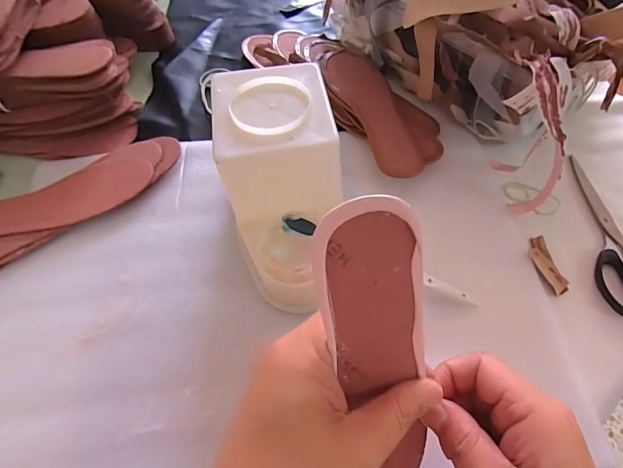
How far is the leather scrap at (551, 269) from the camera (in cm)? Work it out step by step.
Edges: (532, 237), (563, 294)
Real size ≈ 6.4 cm
Size in the image = √((563 - 532)² + (294 - 237)²) = 65 px
Focal length ≈ 390 px
Depth = focal length · real size / size in the image = 390 · 6.4 / 65 = 38.4 cm
